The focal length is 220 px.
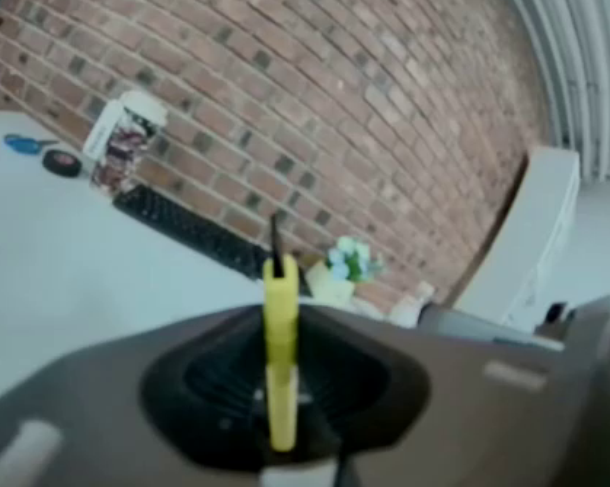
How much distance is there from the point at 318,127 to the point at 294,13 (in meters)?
0.282

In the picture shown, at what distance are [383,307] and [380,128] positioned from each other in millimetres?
683

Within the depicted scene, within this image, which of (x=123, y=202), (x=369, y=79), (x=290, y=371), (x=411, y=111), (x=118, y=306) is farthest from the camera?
(x=411, y=111)

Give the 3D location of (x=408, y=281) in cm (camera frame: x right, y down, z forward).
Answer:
(41.8, 16.3, 88.2)

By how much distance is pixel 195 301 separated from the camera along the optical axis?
27.3cm

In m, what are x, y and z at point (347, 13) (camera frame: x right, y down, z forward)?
(0.128, -0.554, 0.358)

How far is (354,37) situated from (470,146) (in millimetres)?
622

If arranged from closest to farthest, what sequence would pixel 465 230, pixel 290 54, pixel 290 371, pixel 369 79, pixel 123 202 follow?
pixel 290 371
pixel 123 202
pixel 290 54
pixel 369 79
pixel 465 230

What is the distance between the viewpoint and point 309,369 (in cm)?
10.0

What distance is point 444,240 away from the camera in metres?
0.865

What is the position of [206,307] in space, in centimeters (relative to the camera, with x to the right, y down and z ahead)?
(-12.9, 9.0, 27.7)

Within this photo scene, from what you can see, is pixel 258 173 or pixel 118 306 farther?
pixel 258 173

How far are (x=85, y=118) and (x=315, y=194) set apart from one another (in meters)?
0.581

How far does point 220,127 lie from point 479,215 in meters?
1.142

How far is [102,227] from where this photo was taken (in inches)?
9.19

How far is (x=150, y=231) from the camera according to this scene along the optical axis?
0.311m

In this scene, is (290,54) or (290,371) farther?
(290,54)

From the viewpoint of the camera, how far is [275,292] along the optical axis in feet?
0.314

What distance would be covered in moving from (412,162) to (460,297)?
791mm

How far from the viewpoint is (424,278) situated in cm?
92.3

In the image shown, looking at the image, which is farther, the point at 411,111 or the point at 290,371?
the point at 411,111

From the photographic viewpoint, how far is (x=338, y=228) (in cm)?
63.3

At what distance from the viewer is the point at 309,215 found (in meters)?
0.579
